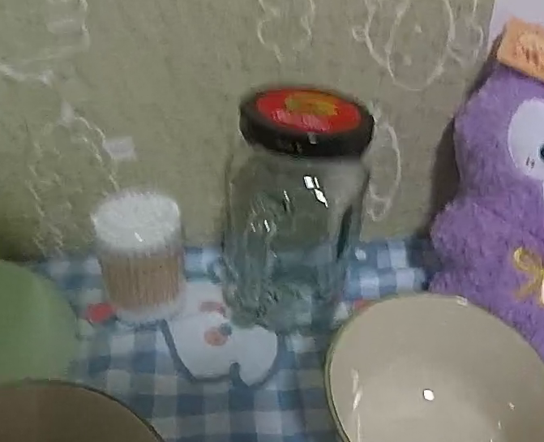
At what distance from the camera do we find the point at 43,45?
273 millimetres

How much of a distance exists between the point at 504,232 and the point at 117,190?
0.26 meters

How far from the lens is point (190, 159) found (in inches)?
13.29

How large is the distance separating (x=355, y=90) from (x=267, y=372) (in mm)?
192

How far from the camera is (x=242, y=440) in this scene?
0.817 feet

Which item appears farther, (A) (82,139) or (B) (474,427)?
(A) (82,139)

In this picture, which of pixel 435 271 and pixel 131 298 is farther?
pixel 435 271

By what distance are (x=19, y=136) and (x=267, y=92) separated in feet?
0.54

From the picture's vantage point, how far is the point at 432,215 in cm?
39.3

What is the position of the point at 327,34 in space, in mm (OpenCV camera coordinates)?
(39, -119, 303)

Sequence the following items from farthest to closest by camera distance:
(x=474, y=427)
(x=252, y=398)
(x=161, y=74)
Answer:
(x=161, y=74) > (x=252, y=398) > (x=474, y=427)

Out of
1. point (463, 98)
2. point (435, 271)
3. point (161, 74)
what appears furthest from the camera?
point (435, 271)

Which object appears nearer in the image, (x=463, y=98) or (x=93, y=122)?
(x=93, y=122)

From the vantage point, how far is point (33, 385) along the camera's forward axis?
18.5cm

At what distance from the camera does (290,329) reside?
0.31 meters

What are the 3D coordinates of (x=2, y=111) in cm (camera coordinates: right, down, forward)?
(-17.0, -8.0, 28.9)

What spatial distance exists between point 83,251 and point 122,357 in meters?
0.11

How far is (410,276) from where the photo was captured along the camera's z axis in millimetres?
372

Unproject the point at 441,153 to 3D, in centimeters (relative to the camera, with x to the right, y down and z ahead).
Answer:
(12.9, -5.5, 36.3)

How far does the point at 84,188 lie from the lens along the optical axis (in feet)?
1.10

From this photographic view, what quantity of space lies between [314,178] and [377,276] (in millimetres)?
146

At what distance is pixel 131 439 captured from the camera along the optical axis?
6.95 inches

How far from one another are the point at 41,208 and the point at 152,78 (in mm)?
128
